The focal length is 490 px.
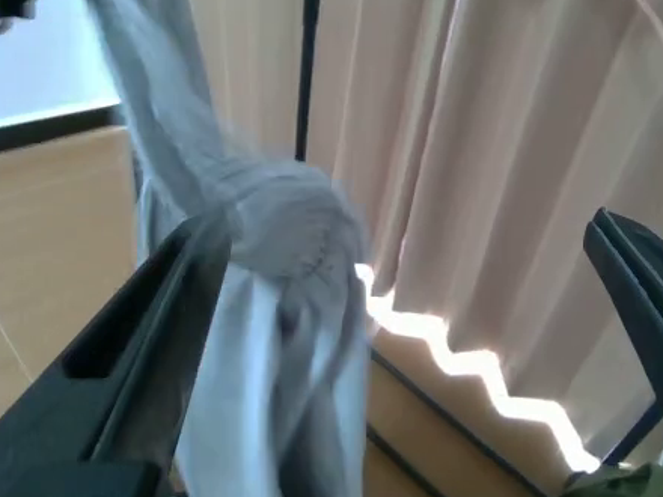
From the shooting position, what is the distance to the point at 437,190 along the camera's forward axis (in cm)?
105.5

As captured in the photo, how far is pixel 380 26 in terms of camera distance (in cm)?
99.8

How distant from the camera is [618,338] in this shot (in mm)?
880

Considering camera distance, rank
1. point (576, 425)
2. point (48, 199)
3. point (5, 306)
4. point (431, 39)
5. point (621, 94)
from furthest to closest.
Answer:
point (48, 199), point (5, 306), point (576, 425), point (431, 39), point (621, 94)

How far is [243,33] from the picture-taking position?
4.259ft

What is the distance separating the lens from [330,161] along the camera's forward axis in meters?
1.246

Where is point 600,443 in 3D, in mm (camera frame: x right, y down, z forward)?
(586, 425, 1009)

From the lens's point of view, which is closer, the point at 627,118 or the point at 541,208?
the point at 627,118

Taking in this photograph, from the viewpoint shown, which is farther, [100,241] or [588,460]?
[100,241]

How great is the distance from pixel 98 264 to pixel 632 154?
1.381 meters

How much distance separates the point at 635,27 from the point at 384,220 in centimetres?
66.1

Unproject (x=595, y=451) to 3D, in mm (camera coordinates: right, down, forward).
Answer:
(583, 447, 1023)

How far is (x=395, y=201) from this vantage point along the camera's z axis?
1.129 metres

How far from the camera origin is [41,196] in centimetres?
171.1

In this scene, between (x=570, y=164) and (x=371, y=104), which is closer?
(x=570, y=164)

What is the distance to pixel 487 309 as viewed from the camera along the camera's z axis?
3.650 ft

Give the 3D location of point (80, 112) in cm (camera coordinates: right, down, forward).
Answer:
(-100.0, -54.9, 205.8)

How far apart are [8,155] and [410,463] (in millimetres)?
1776

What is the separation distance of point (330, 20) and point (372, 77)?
5.73 inches

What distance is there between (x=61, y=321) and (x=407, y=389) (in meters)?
0.899

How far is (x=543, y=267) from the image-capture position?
36.55 inches

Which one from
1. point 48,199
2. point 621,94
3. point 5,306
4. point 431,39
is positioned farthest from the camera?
point 48,199

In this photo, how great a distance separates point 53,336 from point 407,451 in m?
0.913
